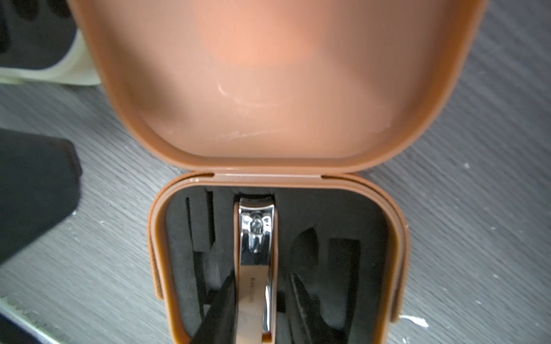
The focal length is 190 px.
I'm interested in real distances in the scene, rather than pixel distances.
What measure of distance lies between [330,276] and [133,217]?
0.348ft

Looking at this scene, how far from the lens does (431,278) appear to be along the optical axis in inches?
3.72

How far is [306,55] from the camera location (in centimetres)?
6.5

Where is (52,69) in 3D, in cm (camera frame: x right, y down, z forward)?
(-8.0, -3.6, 7.1)

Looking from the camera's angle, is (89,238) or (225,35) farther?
(89,238)

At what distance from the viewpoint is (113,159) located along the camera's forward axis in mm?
99

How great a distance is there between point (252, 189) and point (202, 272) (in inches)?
1.75

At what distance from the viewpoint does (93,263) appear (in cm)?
12.0

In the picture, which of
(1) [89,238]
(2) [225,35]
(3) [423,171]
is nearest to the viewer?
(2) [225,35]

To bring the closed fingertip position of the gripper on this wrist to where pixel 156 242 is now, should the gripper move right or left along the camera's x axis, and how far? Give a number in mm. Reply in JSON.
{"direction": "left", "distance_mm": 47}

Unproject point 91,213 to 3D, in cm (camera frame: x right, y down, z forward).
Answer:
(-10.1, 2.1, 11.0)

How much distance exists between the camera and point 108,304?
0.419ft

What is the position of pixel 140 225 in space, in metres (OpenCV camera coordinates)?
(-0.072, 0.027, 0.108)

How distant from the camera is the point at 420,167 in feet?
0.270

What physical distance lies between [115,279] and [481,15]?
0.690ft

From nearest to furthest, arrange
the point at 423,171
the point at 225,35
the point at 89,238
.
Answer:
1. the point at 225,35
2. the point at 423,171
3. the point at 89,238

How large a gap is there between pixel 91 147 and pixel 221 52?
0.287ft

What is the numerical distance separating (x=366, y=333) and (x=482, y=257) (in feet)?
0.207

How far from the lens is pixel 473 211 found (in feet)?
0.276

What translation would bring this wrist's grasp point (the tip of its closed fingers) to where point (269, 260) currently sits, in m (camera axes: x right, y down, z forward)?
(0.000, -0.018, -0.018)

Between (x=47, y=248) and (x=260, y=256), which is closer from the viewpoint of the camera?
(x=260, y=256)

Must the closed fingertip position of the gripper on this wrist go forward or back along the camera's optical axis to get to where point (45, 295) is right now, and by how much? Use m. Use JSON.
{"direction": "forward", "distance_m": 0.038}

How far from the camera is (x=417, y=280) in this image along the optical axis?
3.77 inches

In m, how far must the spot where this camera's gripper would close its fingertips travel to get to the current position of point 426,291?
0.079

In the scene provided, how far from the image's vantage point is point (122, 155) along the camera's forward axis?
98 mm

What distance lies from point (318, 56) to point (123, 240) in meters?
0.133
